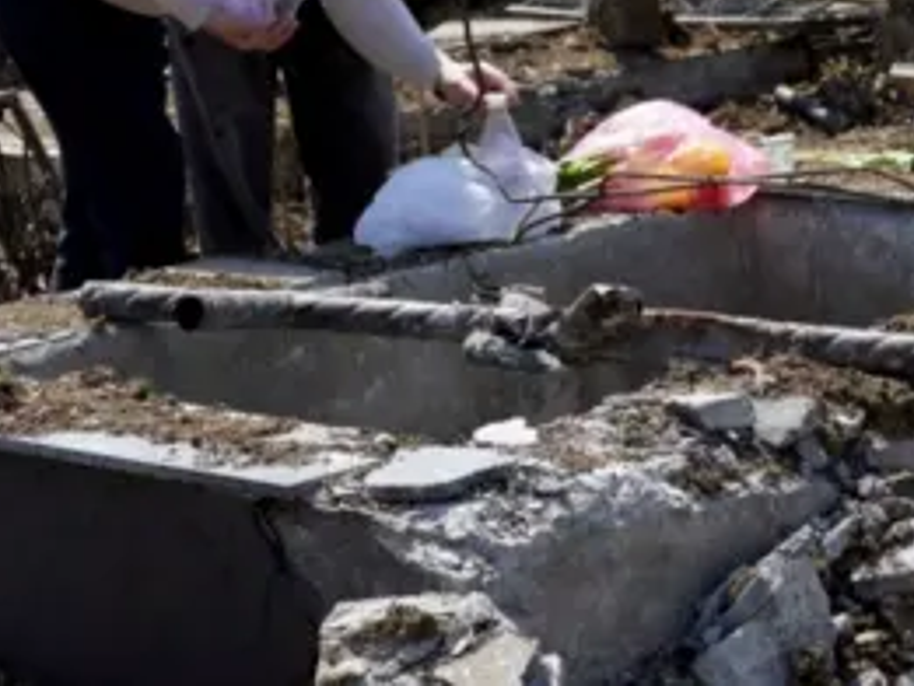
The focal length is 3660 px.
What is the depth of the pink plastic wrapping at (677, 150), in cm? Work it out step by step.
Endpoints: (563, 158), (767, 158)
True size ≈ 35.4 cm
Size in the image = 767 - 563 = 204 px
Depth = focal length * true size / size in the image = 3660 * 35.4 / 204 = 635.1 cm
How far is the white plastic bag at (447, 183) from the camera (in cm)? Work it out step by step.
Endpoints: (357, 246), (516, 123)
True size ≈ 33.3 cm
Size in the image = sqrt((516 - 357)^2 + (246 - 123)^2) = 201 px
Depth = focal length * true size / size in the image = 3660 * 33.3 / 201 = 606.4 cm
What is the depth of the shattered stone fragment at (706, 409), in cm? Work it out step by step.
Endpoints: (669, 409), (755, 409)
True size ≈ 11.7 cm
Size in the image = 755 - 669 = 86 px
Depth = focal length * true size / size in the image = 3660 * 11.7 / 86 = 497.9 cm
